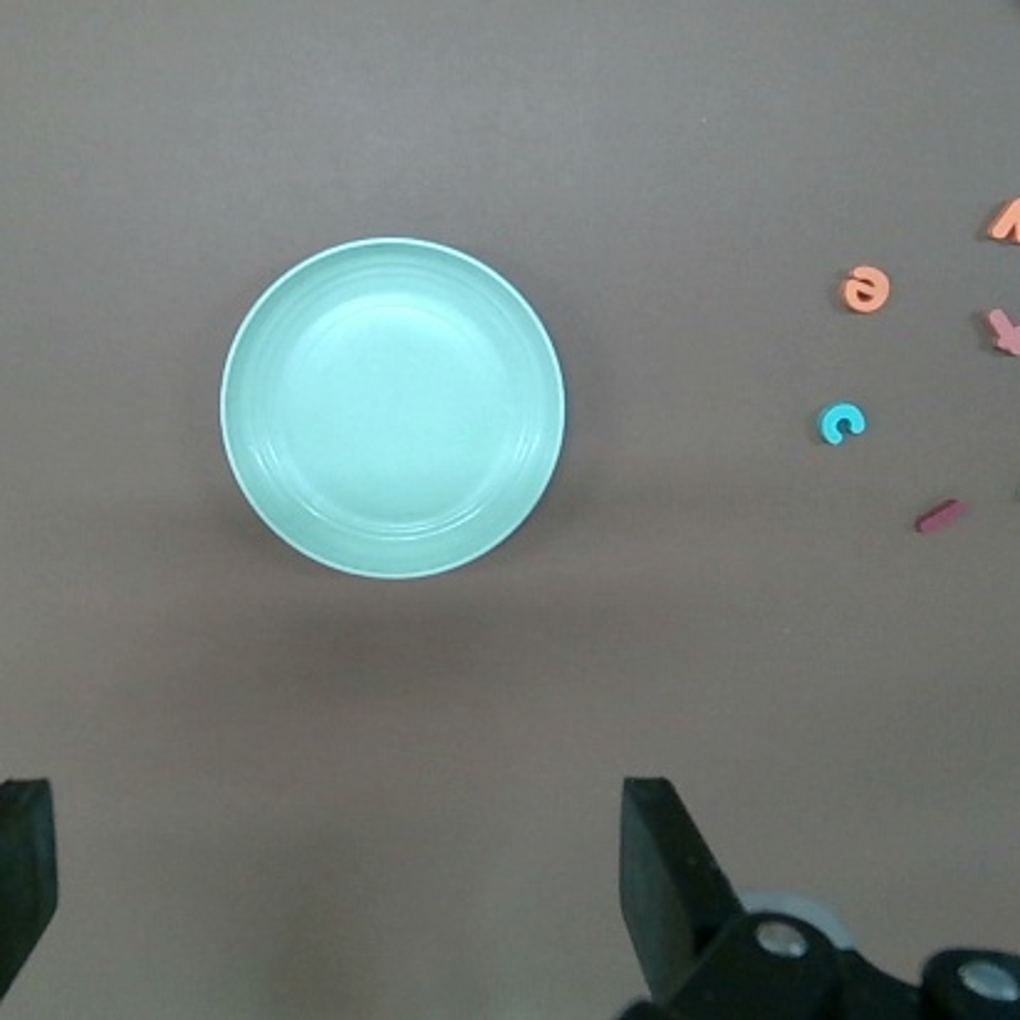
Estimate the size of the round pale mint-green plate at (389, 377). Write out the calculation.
True size: about 19.7 cm
Edges: (221, 408), (563, 408)
Size in pixels = 563 - 221 = 342 px
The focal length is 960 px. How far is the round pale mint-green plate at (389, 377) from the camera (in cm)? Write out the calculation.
Distance from the camera = focal length * true size / size in pixels = 960 * 19.7 / 342 = 55.3 cm
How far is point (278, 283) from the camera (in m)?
0.54
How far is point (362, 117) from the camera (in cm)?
55.0
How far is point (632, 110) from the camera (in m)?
0.55
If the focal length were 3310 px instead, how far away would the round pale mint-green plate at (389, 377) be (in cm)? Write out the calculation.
Distance from the camera = focal length * true size / size in pixels = 3310 * 19.7 / 342 = 190.7 cm
